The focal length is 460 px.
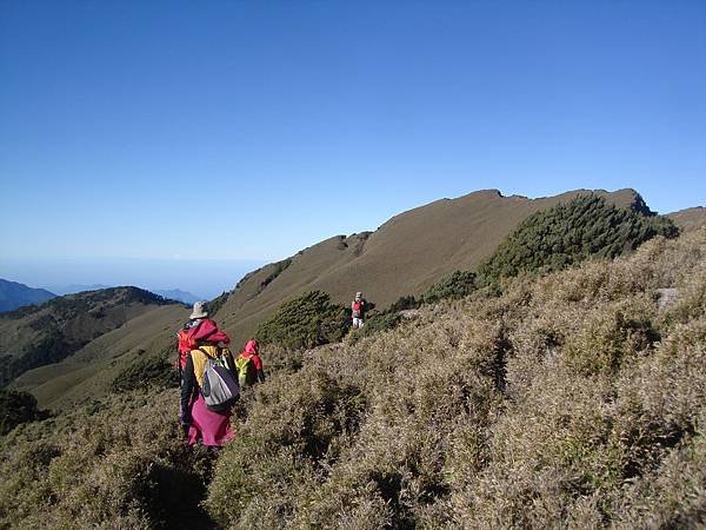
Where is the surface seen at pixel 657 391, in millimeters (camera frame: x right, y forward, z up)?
(2322, 3533, -965)

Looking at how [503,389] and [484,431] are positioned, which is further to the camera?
[503,389]

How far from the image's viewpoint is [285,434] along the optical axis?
208 inches

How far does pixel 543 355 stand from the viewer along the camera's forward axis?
18.8ft

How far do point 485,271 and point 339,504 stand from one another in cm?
1961

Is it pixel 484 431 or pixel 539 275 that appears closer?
pixel 484 431

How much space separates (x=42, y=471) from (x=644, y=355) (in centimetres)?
838

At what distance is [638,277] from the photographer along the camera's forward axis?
27.4 feet

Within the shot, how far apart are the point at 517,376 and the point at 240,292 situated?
71076 mm

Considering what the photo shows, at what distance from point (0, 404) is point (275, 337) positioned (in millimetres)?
18976

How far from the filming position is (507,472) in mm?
3293

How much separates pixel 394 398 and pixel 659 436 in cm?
277

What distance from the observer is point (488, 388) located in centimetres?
513

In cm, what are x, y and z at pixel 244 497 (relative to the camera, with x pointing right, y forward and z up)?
(-109, 465, -233)

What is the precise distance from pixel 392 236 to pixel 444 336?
49.1 meters

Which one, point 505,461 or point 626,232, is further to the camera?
point 626,232

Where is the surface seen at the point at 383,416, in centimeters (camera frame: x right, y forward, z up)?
(33, 511, -167)

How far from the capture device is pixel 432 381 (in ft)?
17.4

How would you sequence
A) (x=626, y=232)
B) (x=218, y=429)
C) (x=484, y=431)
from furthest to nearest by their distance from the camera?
(x=626, y=232) > (x=218, y=429) > (x=484, y=431)

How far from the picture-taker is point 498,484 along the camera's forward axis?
10.2ft

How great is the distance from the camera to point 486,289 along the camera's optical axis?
53.4 feet

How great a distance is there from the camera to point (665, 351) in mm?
4473

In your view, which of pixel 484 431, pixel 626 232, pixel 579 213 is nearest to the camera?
pixel 484 431
